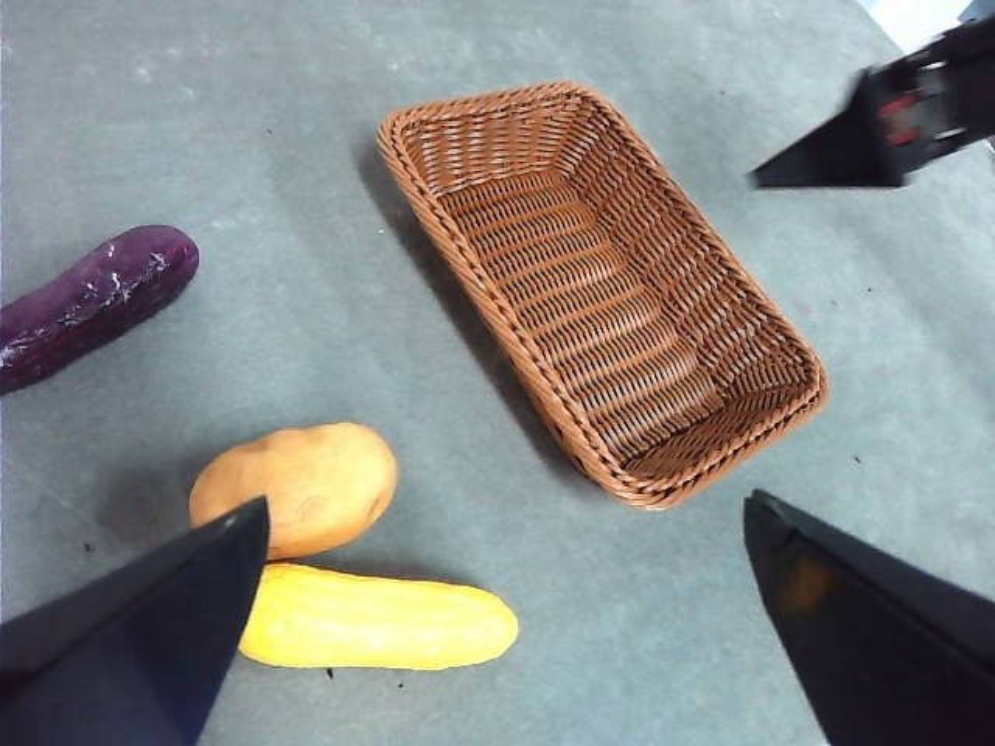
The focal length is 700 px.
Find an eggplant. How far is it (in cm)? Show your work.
Pixel: (92, 303)
Edges: (67, 270), (111, 341)
Apparent size = sqrt((111 - 67)**2 + (341 - 270)**2) = 84 px
True size ~ 4.0 cm
Distance from the camera = focal length * true size / apparent size = 700 * 4.0 / 84 = 33.3 cm
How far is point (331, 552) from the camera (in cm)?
36.0
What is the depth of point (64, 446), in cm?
34.5
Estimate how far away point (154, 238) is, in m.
0.377
